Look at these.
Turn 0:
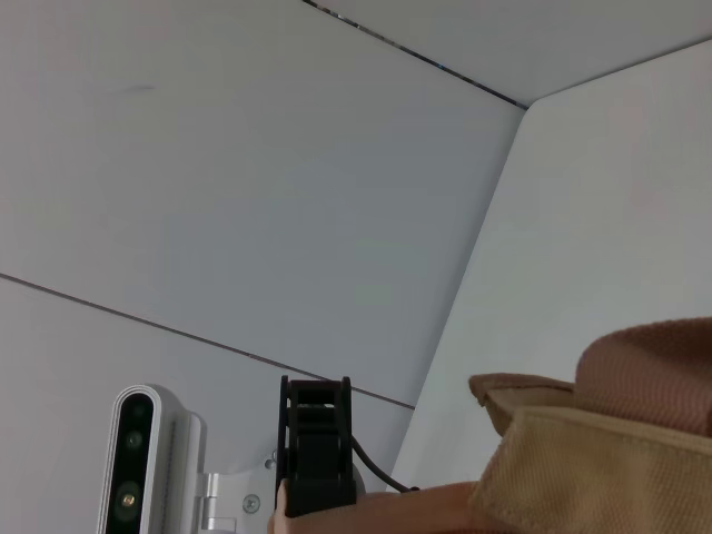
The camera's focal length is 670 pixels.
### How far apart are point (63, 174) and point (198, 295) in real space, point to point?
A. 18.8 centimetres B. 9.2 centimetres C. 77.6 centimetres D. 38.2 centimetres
A. 18.8 centimetres

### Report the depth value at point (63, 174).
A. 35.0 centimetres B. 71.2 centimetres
B. 71.2 centimetres

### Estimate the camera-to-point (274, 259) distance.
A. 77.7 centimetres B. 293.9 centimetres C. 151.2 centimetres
A. 77.7 centimetres

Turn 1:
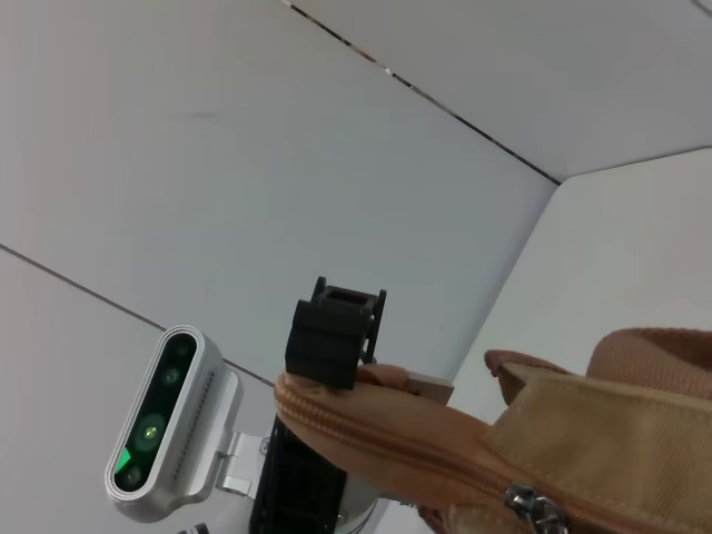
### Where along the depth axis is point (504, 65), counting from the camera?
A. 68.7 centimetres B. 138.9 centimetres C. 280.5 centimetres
A. 68.7 centimetres

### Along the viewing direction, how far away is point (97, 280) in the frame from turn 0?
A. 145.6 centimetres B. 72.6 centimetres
B. 72.6 centimetres

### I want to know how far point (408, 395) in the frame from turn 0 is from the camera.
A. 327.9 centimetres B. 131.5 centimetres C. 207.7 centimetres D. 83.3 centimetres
D. 83.3 centimetres

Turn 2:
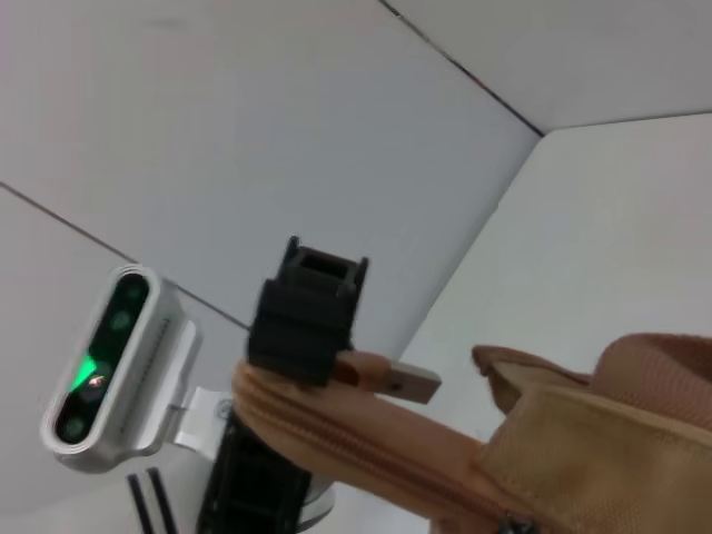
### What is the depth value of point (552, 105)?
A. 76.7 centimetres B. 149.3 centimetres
A. 76.7 centimetres

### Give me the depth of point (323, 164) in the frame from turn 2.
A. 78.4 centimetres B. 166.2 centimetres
A. 78.4 centimetres

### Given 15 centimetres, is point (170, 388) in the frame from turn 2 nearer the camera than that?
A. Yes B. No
B. No

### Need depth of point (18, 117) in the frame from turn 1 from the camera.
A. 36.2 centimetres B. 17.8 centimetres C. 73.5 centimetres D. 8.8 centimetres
C. 73.5 centimetres

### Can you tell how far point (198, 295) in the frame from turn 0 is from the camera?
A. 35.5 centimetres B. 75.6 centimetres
B. 75.6 centimetres

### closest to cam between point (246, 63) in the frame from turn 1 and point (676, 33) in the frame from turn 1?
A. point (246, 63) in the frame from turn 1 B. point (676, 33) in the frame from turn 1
B. point (676, 33) in the frame from turn 1

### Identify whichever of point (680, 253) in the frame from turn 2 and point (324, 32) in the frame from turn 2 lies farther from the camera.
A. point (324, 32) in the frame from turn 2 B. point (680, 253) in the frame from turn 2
A. point (324, 32) in the frame from turn 2

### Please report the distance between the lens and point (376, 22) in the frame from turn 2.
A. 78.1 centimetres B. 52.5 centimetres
A. 78.1 centimetres

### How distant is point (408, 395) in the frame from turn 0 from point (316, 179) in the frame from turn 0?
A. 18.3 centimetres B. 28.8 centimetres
B. 28.8 centimetres

